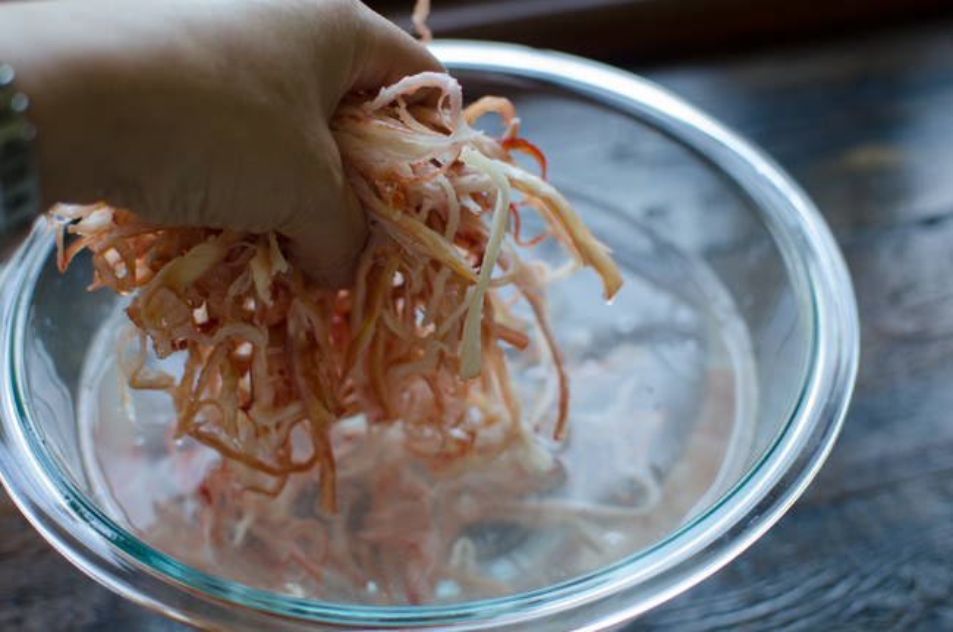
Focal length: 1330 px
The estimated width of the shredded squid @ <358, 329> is 13 centimeters.
